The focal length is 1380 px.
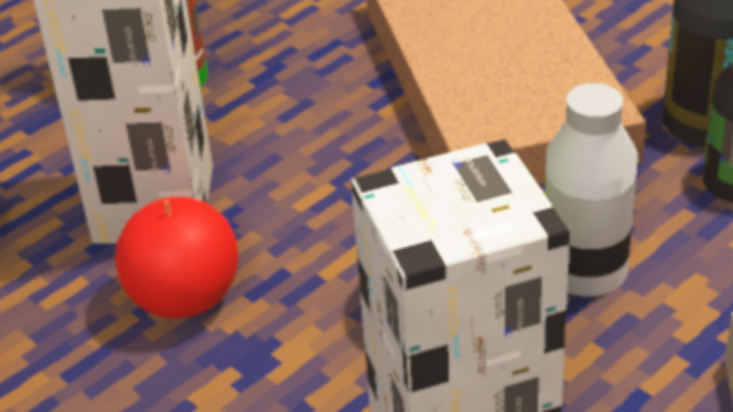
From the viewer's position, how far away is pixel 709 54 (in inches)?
34.15

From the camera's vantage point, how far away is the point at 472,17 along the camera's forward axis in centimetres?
98.3

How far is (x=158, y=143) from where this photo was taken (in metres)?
0.82

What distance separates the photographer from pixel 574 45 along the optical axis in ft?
3.12

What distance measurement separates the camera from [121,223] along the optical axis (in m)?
0.86

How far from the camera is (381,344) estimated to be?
620mm

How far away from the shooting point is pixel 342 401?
0.77 metres
